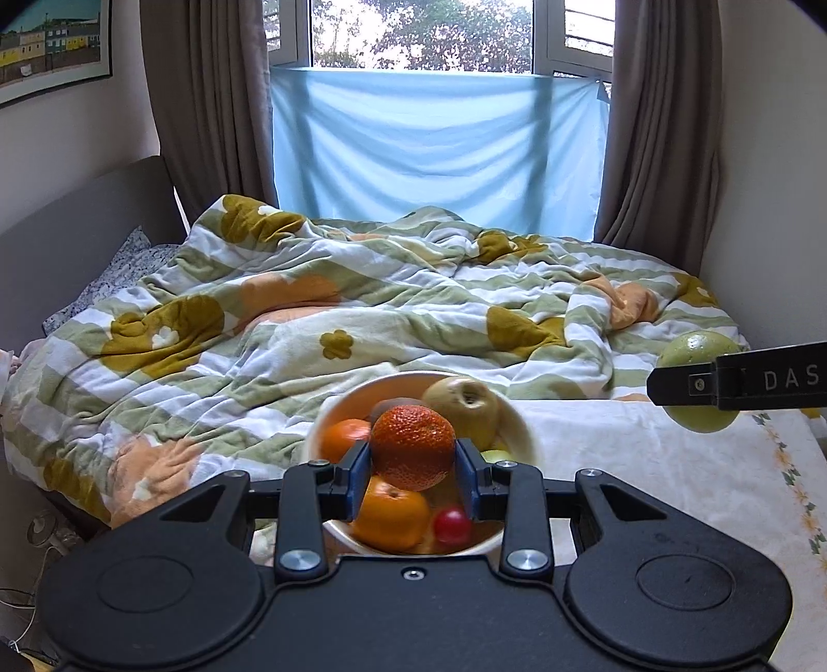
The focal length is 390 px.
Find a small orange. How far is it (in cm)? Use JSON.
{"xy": [412, 439], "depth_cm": 13.9}
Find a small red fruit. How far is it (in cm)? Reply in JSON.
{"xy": [452, 525], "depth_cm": 25.7}
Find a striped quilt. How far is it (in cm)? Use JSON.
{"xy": [205, 369], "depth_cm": 73.3}
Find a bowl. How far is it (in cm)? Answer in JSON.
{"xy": [357, 402], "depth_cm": 35.7}
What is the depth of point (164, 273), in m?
0.848
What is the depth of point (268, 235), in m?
0.916
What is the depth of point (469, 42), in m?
1.044
